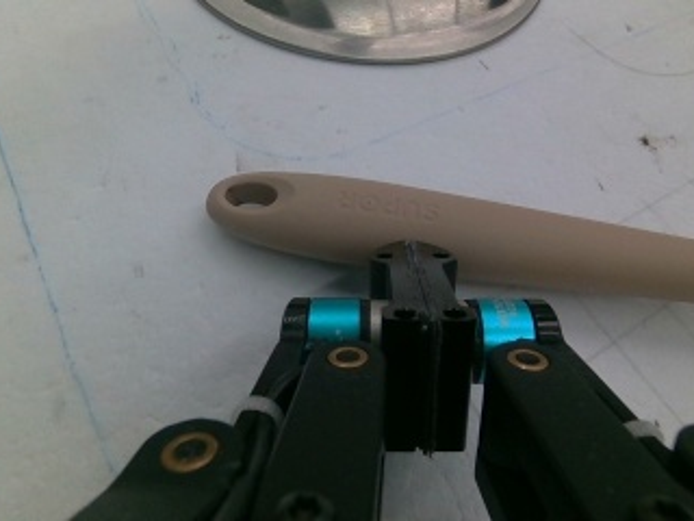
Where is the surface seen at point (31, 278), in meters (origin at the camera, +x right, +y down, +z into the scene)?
(-0.075, 0.004, 0.115)

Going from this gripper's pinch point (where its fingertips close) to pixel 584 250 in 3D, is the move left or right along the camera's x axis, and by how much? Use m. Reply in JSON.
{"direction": "right", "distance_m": 0.036}

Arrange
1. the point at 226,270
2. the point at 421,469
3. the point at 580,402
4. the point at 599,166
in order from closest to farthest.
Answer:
the point at 580,402
the point at 421,469
the point at 226,270
the point at 599,166

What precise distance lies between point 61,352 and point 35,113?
0.251 feet

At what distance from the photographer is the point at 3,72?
147 mm

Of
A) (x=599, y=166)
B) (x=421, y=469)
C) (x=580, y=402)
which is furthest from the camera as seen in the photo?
(x=599, y=166)

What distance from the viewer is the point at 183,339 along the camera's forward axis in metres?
0.109

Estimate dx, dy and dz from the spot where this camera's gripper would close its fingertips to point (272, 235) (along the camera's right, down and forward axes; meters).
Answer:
(-0.031, -0.013, 0.001)

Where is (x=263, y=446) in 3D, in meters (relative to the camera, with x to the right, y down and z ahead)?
(-0.011, 0.023, 0.060)

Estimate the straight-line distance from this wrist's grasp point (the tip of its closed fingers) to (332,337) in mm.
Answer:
37

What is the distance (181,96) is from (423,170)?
7.8 cm

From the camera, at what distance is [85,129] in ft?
0.452

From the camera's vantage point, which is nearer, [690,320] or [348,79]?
[690,320]

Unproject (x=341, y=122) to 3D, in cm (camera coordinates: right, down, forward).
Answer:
(-0.2, -4.2, 14.4)

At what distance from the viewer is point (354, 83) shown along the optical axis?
0.153 m

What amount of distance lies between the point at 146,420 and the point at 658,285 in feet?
0.395

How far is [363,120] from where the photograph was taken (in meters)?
0.145

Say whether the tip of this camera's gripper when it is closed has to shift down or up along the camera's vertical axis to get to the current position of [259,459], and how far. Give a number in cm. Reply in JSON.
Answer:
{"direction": "down", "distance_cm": 1.7}

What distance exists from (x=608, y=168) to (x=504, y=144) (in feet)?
0.107

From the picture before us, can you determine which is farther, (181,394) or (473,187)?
(473,187)

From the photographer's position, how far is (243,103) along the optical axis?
14.6 centimetres

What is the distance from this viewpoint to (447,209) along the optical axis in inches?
3.84

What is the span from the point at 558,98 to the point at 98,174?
14.4 cm

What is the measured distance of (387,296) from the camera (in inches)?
3.44

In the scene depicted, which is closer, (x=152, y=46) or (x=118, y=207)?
(x=118, y=207)

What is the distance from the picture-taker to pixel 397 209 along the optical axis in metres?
0.097

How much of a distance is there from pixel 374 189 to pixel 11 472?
9.2 centimetres
